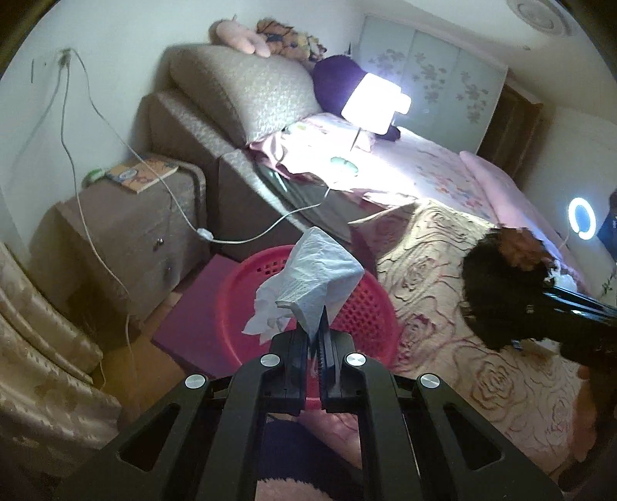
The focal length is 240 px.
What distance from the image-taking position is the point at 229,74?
64.2cm

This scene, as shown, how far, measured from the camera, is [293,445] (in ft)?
0.662

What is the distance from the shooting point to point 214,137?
27.86 inches

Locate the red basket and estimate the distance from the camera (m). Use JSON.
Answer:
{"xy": [363, 308], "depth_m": 0.323}

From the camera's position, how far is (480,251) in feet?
0.368

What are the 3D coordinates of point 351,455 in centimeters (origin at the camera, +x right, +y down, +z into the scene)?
(4.0, 18.5, 16.1)

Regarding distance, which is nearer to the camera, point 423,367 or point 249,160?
point 423,367

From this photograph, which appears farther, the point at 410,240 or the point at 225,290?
the point at 410,240

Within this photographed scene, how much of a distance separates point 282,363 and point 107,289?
0.714 meters

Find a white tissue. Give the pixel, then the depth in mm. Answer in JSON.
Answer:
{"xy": [312, 284], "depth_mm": 104}

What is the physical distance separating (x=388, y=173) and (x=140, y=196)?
875 millimetres

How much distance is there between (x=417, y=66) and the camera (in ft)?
7.604

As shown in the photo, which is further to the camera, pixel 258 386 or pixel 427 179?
pixel 427 179

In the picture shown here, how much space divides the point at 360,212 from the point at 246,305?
538 millimetres

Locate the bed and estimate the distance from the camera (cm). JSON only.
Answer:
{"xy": [455, 347], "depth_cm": 17.9}

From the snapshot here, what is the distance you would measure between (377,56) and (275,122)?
304.8cm

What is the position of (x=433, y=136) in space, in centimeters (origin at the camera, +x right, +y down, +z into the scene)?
(184.2, -176.8, 284.3)

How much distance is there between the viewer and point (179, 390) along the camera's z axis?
0.058 meters

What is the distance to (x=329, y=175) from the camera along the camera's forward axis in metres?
0.763

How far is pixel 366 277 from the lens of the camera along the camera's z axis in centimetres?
31.1
